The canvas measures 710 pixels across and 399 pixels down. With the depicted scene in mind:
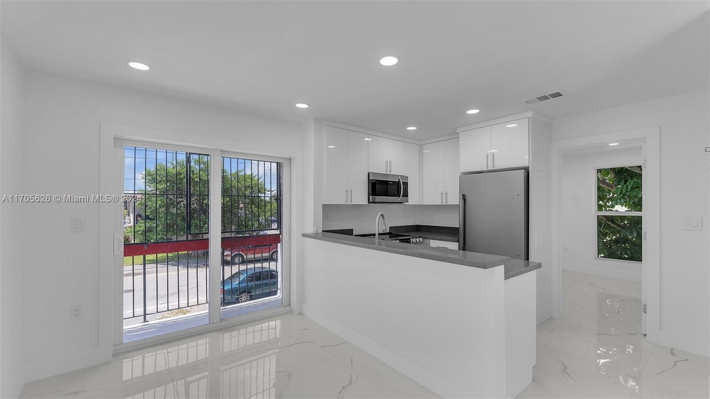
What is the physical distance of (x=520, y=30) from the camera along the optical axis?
183cm

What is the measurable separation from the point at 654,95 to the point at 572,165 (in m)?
3.38

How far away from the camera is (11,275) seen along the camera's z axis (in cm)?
214

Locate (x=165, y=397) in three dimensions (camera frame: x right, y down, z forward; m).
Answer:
(-1.33, 1.39, 2.17)

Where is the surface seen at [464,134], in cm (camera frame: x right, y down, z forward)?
(142, -85, 402)

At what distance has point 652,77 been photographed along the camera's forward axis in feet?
8.24

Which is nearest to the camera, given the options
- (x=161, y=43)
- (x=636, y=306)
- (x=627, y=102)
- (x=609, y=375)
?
(x=161, y=43)

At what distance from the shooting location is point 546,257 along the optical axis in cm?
362

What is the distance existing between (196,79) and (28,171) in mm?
1456

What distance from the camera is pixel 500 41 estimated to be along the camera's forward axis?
6.42 feet

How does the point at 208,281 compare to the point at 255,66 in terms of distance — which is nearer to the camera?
the point at 255,66

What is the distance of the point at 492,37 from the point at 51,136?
3.37m

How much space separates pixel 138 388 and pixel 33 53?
248 centimetres

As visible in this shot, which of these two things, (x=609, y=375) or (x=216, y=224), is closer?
(x=609, y=375)

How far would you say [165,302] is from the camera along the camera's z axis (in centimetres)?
316

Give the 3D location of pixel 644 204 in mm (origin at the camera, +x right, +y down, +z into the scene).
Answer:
(2997, 51, 3207)

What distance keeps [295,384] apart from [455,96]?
2.81 metres

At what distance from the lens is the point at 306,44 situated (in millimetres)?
2021

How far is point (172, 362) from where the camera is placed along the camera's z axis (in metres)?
2.65

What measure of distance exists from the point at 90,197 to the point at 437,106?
331 centimetres

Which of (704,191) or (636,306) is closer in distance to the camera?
(704,191)

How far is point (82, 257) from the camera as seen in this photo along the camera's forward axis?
2598 mm

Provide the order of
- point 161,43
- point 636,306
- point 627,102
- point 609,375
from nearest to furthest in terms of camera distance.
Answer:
point 161,43 → point 609,375 → point 627,102 → point 636,306
